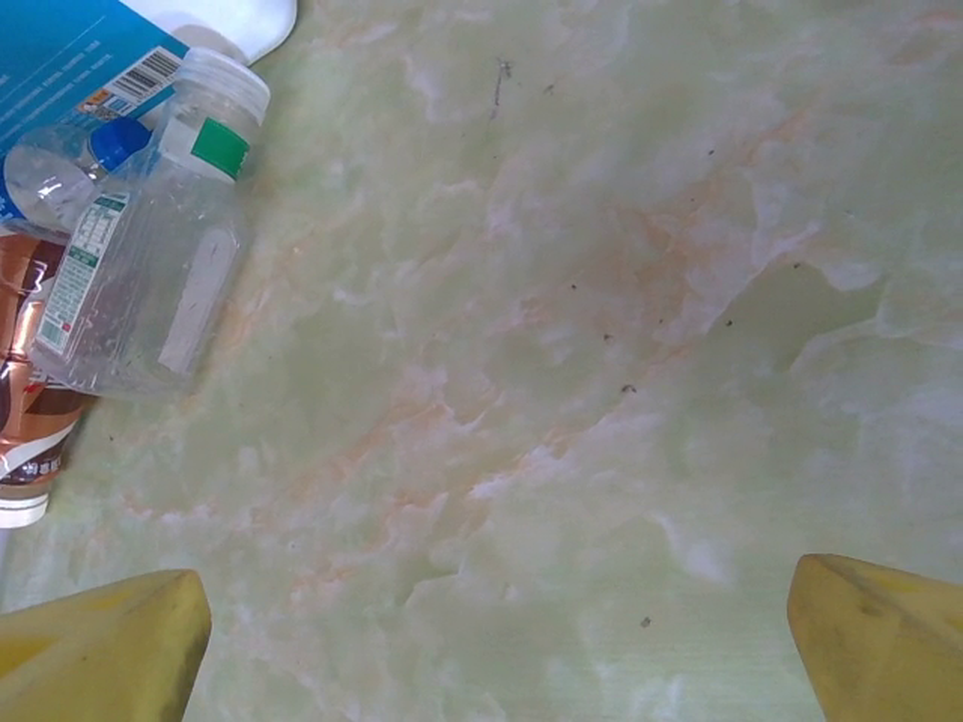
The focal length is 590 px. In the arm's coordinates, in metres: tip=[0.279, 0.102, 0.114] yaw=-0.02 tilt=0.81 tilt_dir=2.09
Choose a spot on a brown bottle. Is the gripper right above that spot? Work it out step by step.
Brown bottle: pixel (41, 409)
Spot straight below the gripper: (656, 546)
Gap right in the image ≈ -0.301 m
Gap up in the image ≈ 0.065 m
Image right, in the arm's axes = (cos(yaw), sin(yaw)) = (cos(-0.02), sin(-0.02)) = (1.000, -0.020)
Image up, in the arm's axes = (-sin(yaw), cos(yaw)) = (0.020, 1.000)
Move = gap right × image right + gap up × image up = -0.301 × (1.000, -0.020) + 0.065 × (0.020, 1.000) = (-0.300, 0.071) m
Target = tip + move = (0.279, 0.102) + (-0.300, 0.071) = (-0.021, 0.173) m
Length of the move = √((-0.300)² + 0.071²) = 0.308 m
Lined up (within 0.02 m)? 0.308 ≥ 0.02, so no
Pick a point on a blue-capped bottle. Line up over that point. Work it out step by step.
Blue-capped bottle: pixel (54, 166)
Spot straight below the gripper: (656, 546)
Gap right in the image ≈ -0.298 m
Gap up in the image ≈ 0.199 m
Image right, in the arm's axes = (cos(yaw), sin(yaw)) = (cos(-0.02), sin(-0.02)) = (1.000, -0.020)
Image up, in the arm's axes = (-sin(yaw), cos(yaw)) = (0.020, 1.000)
Move = gap right × image right + gap up × image up = -0.298 × (1.000, -0.020) + 0.199 × (0.020, 1.000) = (-0.294, 0.205) m
Target = tip + move = (0.279, 0.102) + (-0.294, 0.205) = (-0.015, 0.307) m
Length of the move = √((-0.294)² + 0.205²) = 0.358 m
Lined up already (within 0.02 m)? 0.358 ≥ 0.02, so no
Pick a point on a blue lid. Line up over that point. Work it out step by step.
Blue lid: pixel (118, 139)
Spot straight below the gripper: (656, 546)
Gap right in the image ≈ -0.254 m
Gap up in the image ≈ 0.206 m
Image right, in the arm's axes = (cos(yaw), sin(yaw)) = (cos(-0.02), sin(-0.02)) = (1.000, -0.020)
Image up, in the arm's axes = (-sin(yaw), cos(yaw)) = (0.020, 1.000)
Move = gap right × image right + gap up × image up = -0.254 × (1.000, -0.020) + 0.206 × (0.020, 1.000) = (-0.250, 0.211) m
Target = tip + move = (0.279, 0.102) + (-0.250, 0.211) = (0.029, 0.313) m
Length of the move = √((-0.250)² + 0.211²) = 0.327 m
Lined up already (within 0.02 m)? 0.327 ≥ 0.02, so no
